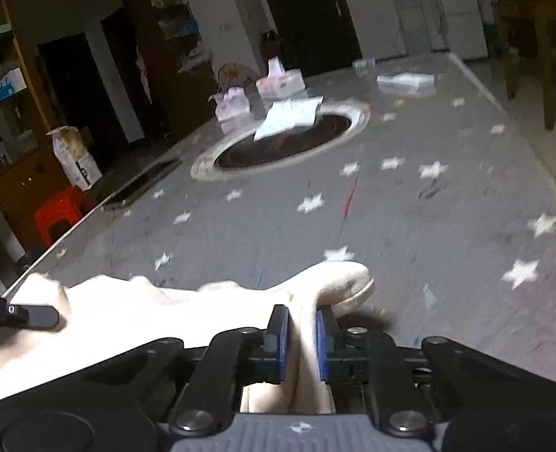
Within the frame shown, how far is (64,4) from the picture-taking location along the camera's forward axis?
10.069 feet

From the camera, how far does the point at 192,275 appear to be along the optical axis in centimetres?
31.0

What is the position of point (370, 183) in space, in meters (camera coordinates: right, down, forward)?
(0.090, -0.042, 0.347)

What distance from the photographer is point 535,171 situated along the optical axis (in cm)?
26.3

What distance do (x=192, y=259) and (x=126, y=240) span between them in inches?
5.78

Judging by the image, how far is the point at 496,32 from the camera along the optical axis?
3385 millimetres

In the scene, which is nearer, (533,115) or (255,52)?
(533,115)

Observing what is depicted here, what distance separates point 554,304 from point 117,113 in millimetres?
5562

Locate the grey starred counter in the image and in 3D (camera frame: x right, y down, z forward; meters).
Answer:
[423, 230], at (0.107, 0.003, 0.254)

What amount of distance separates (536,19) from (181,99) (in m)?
3.439

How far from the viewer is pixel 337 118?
594 mm

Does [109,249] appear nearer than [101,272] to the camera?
No

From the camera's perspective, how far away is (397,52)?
422.7cm

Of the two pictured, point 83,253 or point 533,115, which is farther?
point 533,115

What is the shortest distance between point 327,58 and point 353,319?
497.1cm

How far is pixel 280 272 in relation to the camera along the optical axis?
0.271 m

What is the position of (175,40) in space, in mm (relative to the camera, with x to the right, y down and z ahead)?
(-1199, -2104, 3645)

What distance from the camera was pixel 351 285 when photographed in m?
0.164
